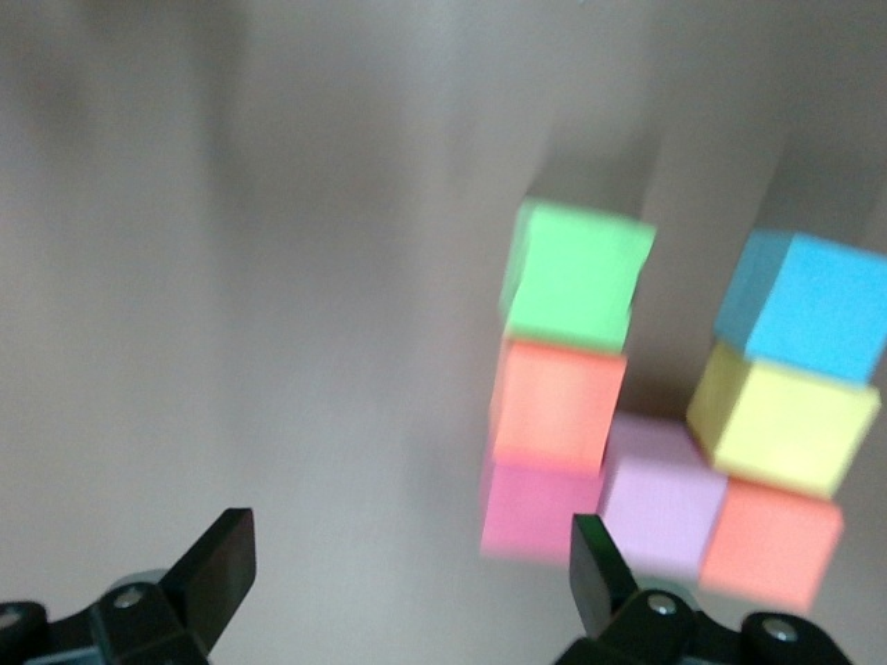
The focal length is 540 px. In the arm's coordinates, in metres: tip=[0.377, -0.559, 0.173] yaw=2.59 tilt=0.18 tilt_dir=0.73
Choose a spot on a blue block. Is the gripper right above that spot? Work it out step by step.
Blue block: at (805, 301)
Going straight down, the gripper lands at: (445, 365)
Error right in the picture ≈ 0.178 m
Error up in the picture ≈ 0.051 m
Picture right, in the arm's axes = (cos(yaw), sin(yaw)) = (cos(2.59), sin(2.59)) = (-0.852, 0.524)
Picture up, in the arm's axes = (-sin(yaw), cos(yaw)) = (-0.524, -0.852)
Move = error right × picture right + error up × picture up = 0.178 × (-0.852, 0.524) + 0.051 × (-0.524, -0.852) = (-0.178, 0.050) m
Goal = tip + move = (0.377, -0.559) + (-0.178, 0.050) = (0.199, -0.509) m
Distance to move = √((-0.178)² + 0.050²) = 0.185 m
Lined up (within 0.02 m)? 0.185 ≥ 0.02, so no
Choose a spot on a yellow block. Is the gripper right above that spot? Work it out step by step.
Yellow block: at (771, 423)
Going straight down, the gripper lands at: (445, 365)
Error right in the picture ≈ 0.170 m
Error up in the picture ≈ -0.014 m
Picture right, in the arm's axes = (cos(yaw), sin(yaw)) = (cos(2.59), sin(2.59)) = (-0.852, 0.524)
Picture up, in the arm's axes = (-sin(yaw), cos(yaw)) = (-0.524, -0.852)
Move = error right × picture right + error up × picture up = 0.170 × (-0.852, 0.524) + (-0.014) × (-0.524, -0.852) = (-0.138, 0.101) m
Goal = tip + move = (0.377, -0.559) + (-0.138, 0.101) = (0.239, -0.458) m
Distance to move = √((-0.138)² + 0.101²) = 0.171 m
Lined up (within 0.02 m)? 0.171 ≥ 0.02, so no
